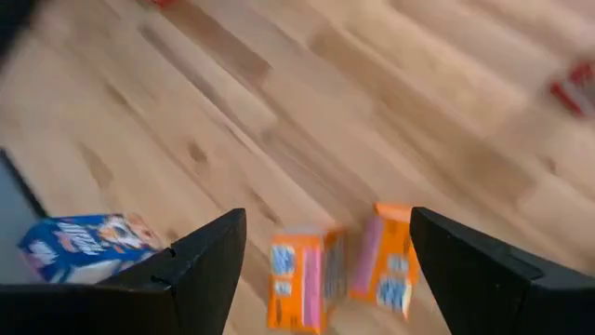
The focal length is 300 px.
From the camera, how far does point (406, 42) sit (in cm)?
33.7

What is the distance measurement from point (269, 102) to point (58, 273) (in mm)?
286

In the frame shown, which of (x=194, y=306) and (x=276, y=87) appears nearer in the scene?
(x=194, y=306)

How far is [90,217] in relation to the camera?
0.367 metres

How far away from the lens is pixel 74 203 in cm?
47.0

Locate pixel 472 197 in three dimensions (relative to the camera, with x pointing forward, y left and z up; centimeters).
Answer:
(30.3, -17.0, -3.1)

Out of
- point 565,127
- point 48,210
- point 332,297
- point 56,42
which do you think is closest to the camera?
point 332,297

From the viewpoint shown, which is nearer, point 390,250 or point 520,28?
point 390,250

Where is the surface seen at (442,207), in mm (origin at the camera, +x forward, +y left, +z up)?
(310, -143, -42)

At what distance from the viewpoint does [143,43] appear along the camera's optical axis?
45.8 cm

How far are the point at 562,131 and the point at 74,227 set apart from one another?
0.519 metres

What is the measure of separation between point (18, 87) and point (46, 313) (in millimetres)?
718

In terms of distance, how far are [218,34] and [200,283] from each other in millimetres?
415

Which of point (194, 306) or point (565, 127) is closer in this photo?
point (194, 306)

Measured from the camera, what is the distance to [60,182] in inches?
19.06

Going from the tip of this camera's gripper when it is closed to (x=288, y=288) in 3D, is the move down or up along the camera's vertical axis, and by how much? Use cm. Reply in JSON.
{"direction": "down", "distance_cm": 7.2}

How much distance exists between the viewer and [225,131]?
0.398m

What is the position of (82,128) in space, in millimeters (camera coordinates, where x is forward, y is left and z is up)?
(481, 357, 62)

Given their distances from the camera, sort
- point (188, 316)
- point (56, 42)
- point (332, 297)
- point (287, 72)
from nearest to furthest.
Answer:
point (188, 316)
point (332, 297)
point (287, 72)
point (56, 42)

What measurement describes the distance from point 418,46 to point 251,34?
212 mm

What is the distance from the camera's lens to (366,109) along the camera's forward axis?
344 mm

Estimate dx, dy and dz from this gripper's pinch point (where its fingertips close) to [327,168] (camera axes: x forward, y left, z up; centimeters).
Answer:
(24.2, -1.7, 1.7)

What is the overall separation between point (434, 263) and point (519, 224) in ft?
0.860

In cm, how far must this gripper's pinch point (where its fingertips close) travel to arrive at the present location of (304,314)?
14.2

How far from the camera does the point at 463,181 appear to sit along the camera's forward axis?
307mm

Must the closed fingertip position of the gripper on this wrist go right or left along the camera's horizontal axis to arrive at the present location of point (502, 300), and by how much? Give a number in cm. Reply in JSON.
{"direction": "right", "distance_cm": 3.2}

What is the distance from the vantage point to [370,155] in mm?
337
